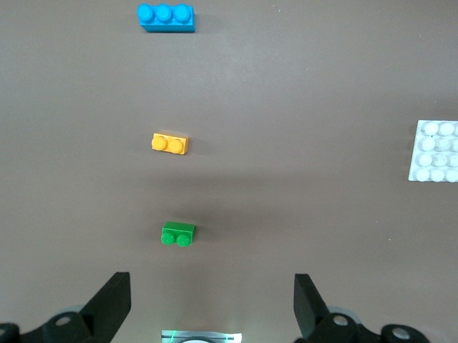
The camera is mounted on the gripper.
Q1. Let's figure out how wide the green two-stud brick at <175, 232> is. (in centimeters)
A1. My estimate is 4.3cm.

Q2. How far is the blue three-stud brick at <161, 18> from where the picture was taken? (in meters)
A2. I'd say 0.474m.

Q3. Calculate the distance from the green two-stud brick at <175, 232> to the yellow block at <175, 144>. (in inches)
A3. The distance is about 7.2in.

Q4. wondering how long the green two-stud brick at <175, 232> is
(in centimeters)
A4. Approximately 6.6cm.

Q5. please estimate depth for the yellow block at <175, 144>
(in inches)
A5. I'd say 20.9in.

